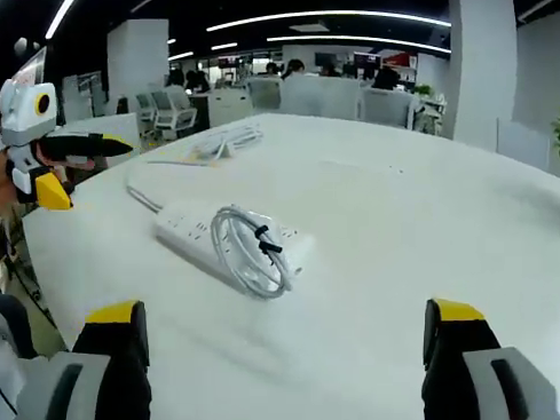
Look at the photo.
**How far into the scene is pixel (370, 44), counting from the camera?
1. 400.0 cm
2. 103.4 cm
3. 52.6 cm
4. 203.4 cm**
1.

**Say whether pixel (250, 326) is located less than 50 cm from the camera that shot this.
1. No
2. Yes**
2.

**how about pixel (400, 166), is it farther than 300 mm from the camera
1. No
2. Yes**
2.

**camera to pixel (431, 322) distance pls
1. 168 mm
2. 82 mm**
2.

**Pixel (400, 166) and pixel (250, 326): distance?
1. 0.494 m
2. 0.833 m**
1.

